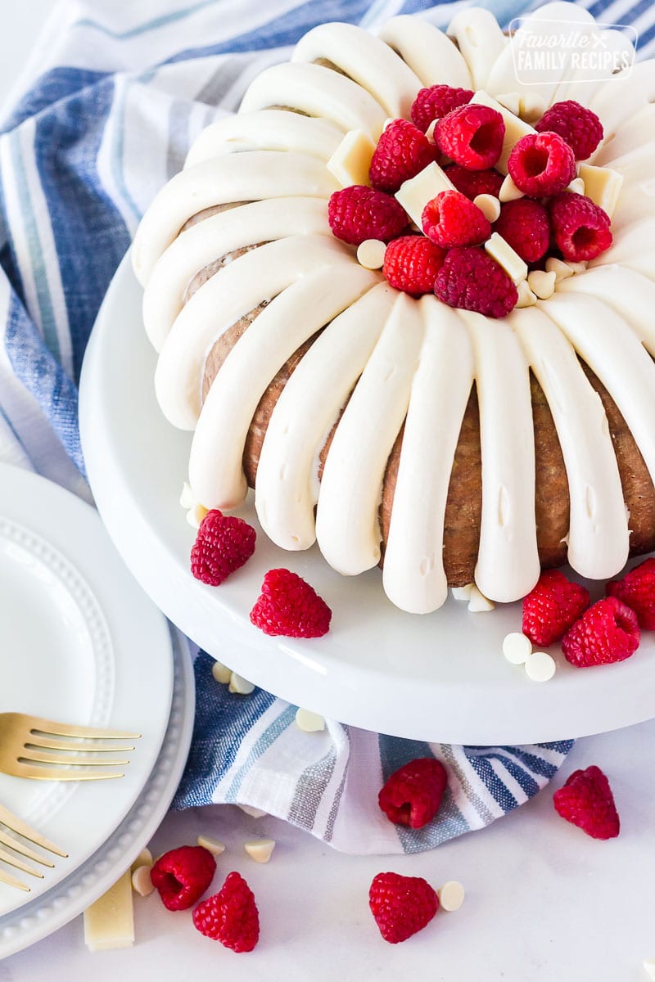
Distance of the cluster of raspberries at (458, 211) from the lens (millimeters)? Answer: approx. 493 millimeters
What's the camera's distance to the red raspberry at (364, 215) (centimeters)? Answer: approx. 50.5 centimeters
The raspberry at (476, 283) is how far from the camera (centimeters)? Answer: approx. 49.2 centimeters
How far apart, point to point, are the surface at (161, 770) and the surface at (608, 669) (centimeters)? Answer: approx. 14.8 centimeters
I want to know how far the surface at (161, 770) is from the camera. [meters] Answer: approx. 0.536 meters
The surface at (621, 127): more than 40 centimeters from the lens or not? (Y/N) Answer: Y
